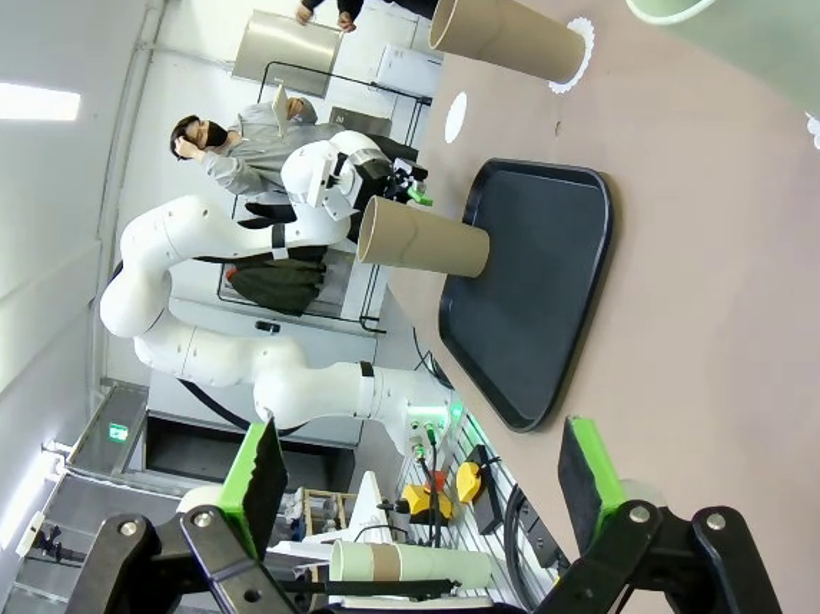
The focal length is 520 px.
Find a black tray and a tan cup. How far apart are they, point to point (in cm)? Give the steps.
Black tray: pixel (514, 319), depth ≈ 56.8 cm
Tan cup: pixel (402, 235), depth ≈ 61.6 cm
Offset in the image plane ≈ 15.8 cm
Depth offset = 61.6 - 56.8 = 4.8 cm
Distance = √(offset in the image plane² + depth offset²) = √(15.8² + 4.8²) = 16.5 cm
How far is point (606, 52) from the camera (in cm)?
47.2
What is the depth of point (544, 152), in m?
0.569
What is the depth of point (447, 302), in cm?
75.7
